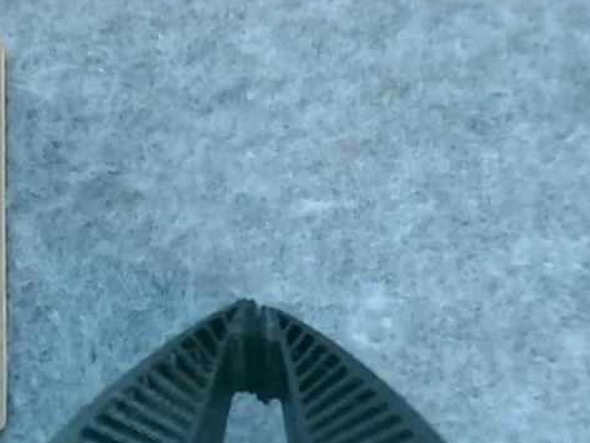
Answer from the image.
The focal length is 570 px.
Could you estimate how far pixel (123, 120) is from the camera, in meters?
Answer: 0.172 meters
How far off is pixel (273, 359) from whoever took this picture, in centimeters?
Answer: 11.6 centimeters
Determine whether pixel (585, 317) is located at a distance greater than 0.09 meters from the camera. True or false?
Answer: true
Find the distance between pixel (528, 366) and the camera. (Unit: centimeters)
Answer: 13.8 centimeters
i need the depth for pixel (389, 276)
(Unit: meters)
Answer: 0.148 meters
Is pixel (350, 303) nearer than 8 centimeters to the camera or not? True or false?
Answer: false
